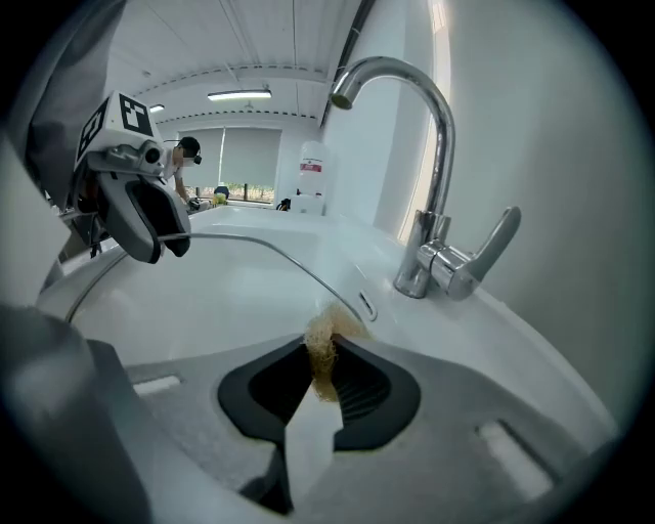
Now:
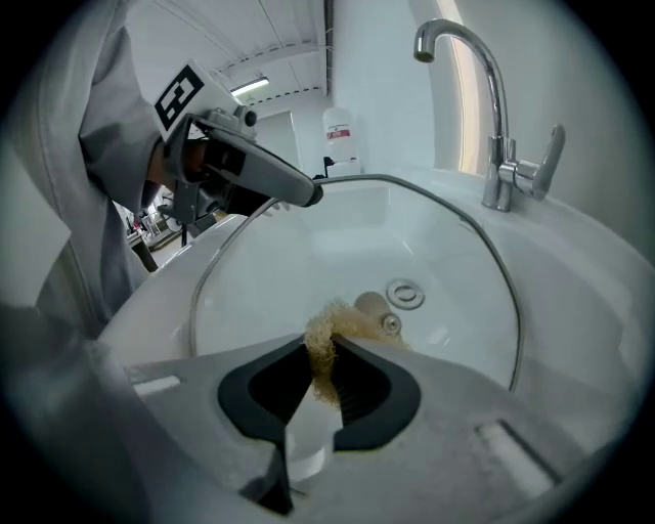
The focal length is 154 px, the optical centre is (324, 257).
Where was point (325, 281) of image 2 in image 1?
[220, 326]
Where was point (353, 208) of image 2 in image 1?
[282, 250]
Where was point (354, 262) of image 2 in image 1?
[258, 310]
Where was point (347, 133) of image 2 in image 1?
[318, 169]
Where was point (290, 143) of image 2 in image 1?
[271, 162]
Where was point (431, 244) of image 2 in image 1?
hidden
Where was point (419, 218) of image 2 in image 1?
[335, 278]
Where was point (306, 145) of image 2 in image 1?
[282, 169]
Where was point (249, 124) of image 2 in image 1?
[151, 161]
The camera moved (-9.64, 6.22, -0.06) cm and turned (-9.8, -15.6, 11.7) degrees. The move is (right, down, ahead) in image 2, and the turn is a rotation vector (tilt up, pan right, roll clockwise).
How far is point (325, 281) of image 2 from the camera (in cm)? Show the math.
In image 1: (220, 326)
Lens distortion: too large to triangulate
Depth by eye ≈ 30.4 cm
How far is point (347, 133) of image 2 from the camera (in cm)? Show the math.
In image 1: (318, 169)
Lens distortion: too large to triangulate
Depth by eye ≈ 107.9 cm
